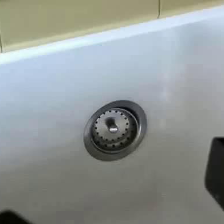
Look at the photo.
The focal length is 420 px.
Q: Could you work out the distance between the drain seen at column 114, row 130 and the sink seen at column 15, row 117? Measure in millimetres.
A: approx 171 mm
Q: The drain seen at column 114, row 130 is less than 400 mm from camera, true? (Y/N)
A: N
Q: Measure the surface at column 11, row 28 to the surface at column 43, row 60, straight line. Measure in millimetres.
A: Around 233 mm, point to point.
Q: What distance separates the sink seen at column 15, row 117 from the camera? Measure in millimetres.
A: Estimated at 607 mm.
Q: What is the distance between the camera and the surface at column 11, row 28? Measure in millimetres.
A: It's roughly 354 mm from the lens.
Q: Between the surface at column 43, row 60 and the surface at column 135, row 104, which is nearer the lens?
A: The surface at column 43, row 60, I think.
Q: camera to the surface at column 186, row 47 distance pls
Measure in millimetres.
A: I'd estimate 655 mm.
